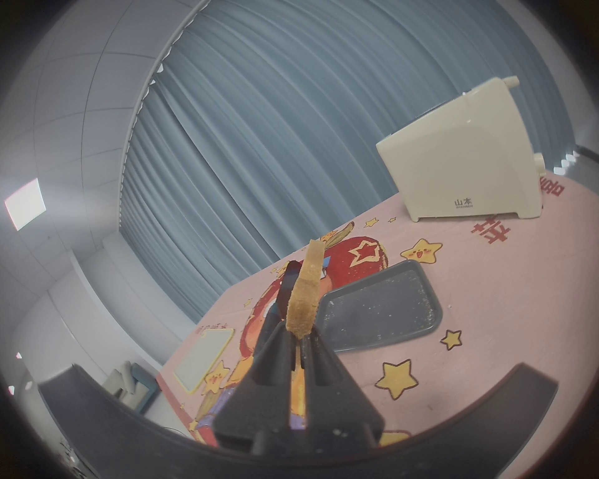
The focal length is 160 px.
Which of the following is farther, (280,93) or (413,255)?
(280,93)

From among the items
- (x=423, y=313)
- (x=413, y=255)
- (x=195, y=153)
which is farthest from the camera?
(x=195, y=153)

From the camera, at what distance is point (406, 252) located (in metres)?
0.222

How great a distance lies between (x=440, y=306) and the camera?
119 mm

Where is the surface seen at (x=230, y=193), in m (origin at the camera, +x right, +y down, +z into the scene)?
(-0.506, -0.332, 1.104)

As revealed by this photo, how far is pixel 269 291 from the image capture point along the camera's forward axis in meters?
0.457

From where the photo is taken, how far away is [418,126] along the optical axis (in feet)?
0.499

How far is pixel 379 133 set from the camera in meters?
0.727

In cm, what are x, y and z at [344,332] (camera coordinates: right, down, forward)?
(5.5, 11.4, 17.9)

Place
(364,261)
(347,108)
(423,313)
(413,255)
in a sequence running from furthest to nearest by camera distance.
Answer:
(347,108) → (364,261) → (413,255) → (423,313)

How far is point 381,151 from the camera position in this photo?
0.231m

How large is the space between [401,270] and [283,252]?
1072mm

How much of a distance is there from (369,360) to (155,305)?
3969mm

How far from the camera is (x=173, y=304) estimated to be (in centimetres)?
267.5

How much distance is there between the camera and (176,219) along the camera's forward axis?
1459 millimetres

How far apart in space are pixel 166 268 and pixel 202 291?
79.8 centimetres

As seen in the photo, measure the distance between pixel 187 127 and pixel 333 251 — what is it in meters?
1.423

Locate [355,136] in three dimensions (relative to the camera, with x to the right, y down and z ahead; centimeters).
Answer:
(30.3, -56.7, 77.1)

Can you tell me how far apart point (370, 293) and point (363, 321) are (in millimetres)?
44

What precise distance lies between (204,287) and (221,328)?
6.022 ft

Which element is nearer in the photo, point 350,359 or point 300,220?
point 350,359

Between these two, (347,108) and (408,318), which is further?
(347,108)

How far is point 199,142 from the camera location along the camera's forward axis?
38.68 inches
